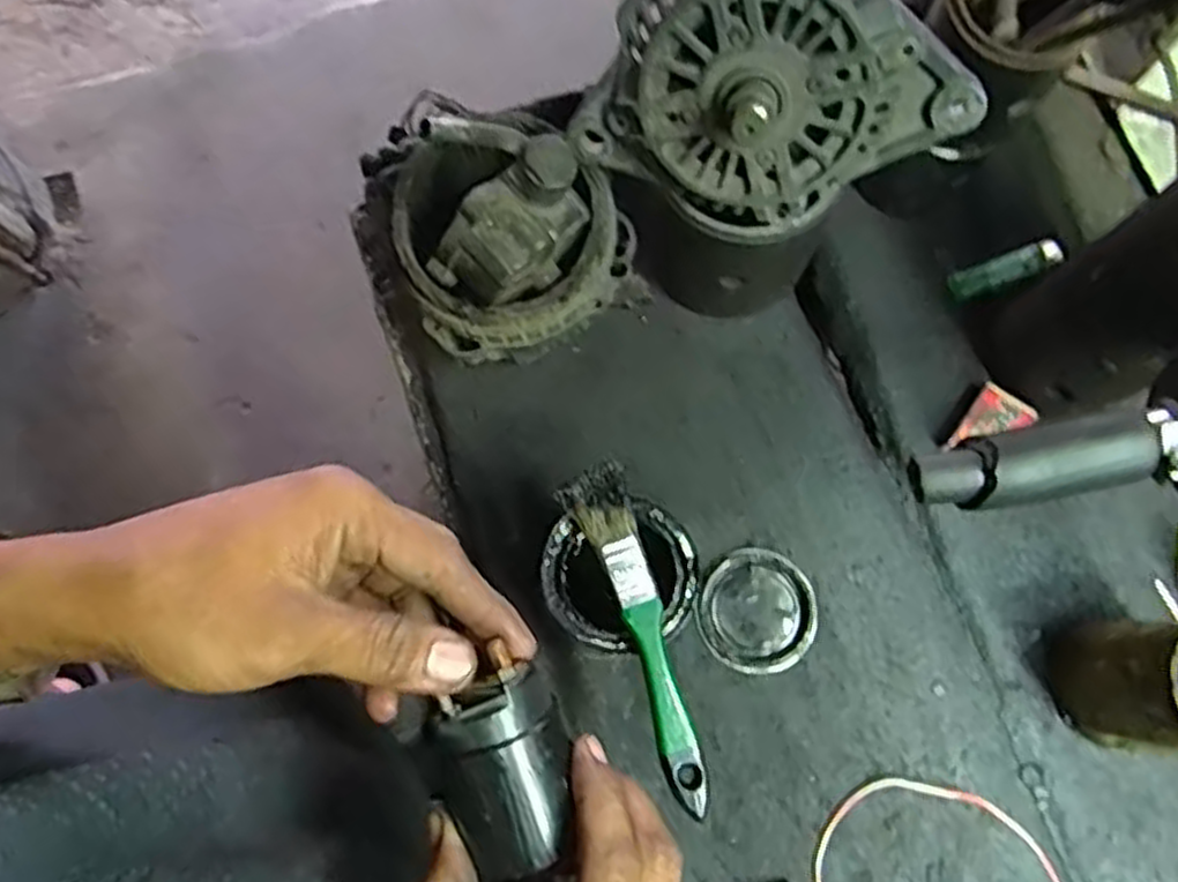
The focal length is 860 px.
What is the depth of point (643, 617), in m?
0.430
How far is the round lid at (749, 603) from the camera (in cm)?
54.8
